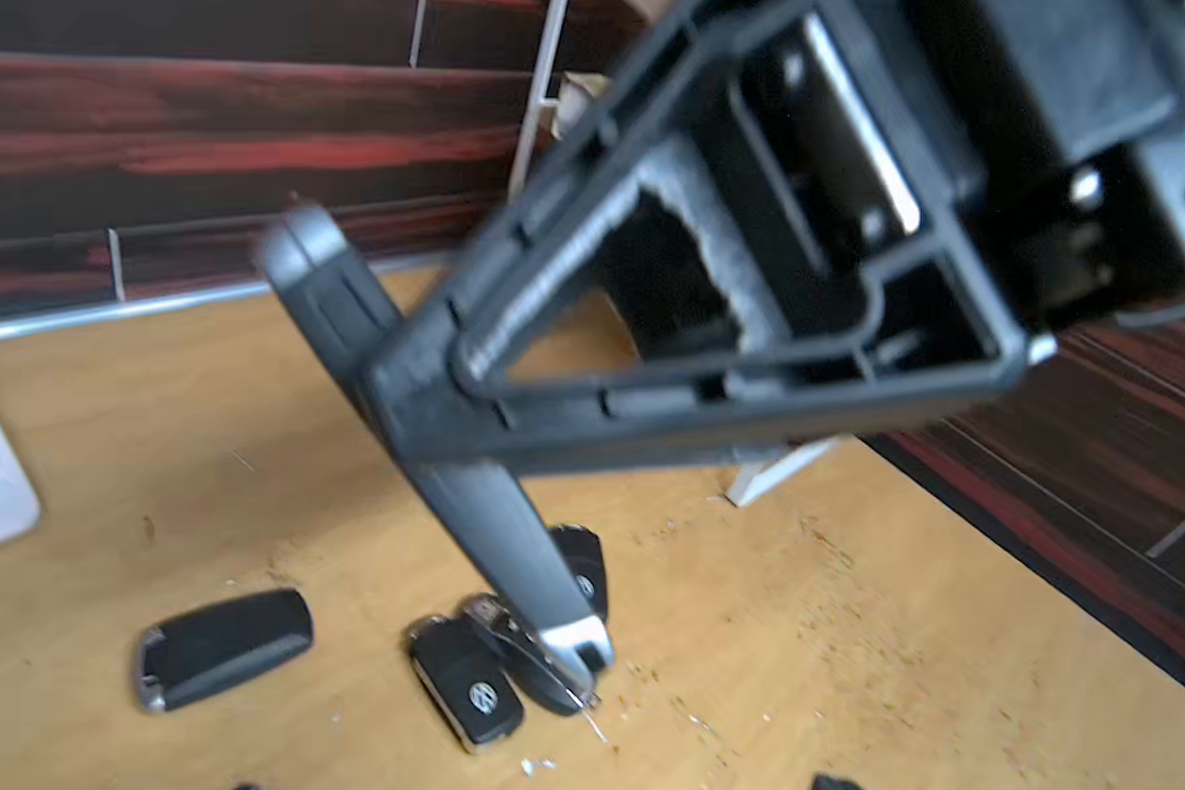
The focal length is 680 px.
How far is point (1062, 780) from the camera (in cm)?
39.6
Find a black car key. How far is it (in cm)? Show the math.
Position in the image: (455, 664)
Edges: (429, 618), (500, 737)
Size in the image = √((500 - 429)² + (737 - 618)²) = 139 px
Actual size ≈ 6.4 cm
Distance = focal length · actual size / size in the image = 680 · 6.4 / 139 = 31.3 cm
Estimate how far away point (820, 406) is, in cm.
9.1
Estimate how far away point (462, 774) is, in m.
0.311
